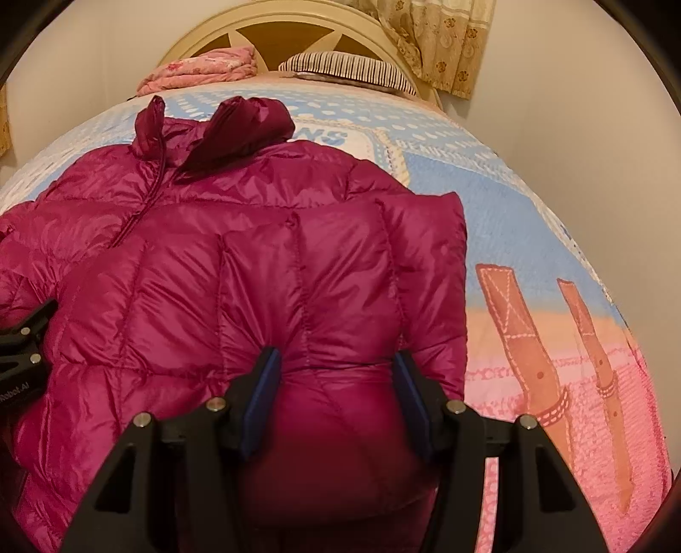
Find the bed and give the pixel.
x=532, y=221

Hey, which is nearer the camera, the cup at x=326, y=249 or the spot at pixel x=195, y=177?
No cup in this image.

